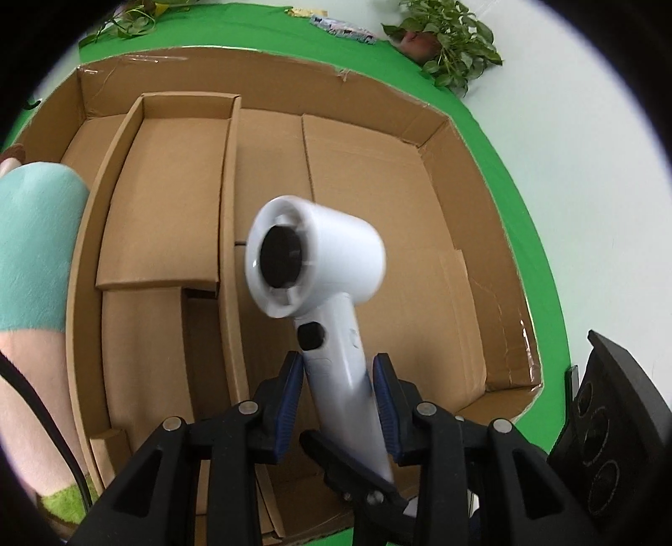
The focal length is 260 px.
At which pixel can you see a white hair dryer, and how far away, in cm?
(313, 269), 9.8 cm

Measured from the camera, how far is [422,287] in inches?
9.13

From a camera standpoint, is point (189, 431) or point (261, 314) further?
point (261, 314)

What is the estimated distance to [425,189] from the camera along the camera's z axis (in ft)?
0.931

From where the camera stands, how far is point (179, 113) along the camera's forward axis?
12.3 cm

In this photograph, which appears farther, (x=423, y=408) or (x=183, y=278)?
(x=183, y=278)

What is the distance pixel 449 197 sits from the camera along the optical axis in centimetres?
27.8

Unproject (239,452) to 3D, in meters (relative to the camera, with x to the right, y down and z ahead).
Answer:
(-0.027, 0.044, 0.056)

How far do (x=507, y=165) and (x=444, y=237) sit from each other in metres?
0.557

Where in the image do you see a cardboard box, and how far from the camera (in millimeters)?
(441, 143), 276 millimeters

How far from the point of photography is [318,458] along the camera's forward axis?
3.88 inches

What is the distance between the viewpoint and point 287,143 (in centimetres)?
21.6

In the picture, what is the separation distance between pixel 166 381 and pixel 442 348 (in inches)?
8.60

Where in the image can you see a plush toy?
(34, 235)

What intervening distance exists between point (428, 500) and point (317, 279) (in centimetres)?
8.2

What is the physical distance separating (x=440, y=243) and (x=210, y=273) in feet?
0.767

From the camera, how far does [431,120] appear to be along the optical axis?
26.1cm

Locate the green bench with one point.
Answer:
[529, 235]

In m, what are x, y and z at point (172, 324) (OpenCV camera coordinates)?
(-0.081, 0.017, 0.107)

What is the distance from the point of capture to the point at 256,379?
14.9 centimetres

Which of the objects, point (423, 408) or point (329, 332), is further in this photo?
point (329, 332)
